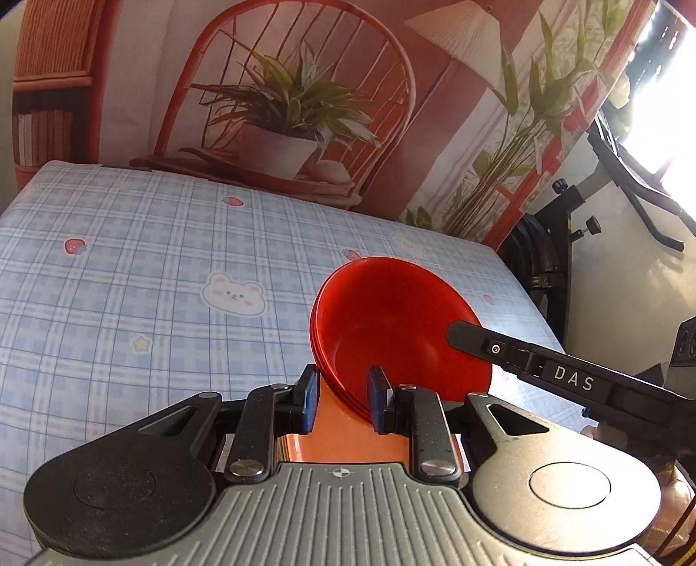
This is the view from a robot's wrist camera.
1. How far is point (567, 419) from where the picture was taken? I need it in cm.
41.5 cm or so.
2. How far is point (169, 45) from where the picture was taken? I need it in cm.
About 31.5 cm.
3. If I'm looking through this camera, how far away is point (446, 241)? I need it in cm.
Estimated at 62.8 cm.
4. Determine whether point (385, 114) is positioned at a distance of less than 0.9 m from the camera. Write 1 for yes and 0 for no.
1
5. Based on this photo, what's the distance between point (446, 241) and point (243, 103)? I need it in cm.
Just about 46.1 cm.
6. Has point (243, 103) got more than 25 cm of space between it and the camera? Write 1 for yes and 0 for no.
1
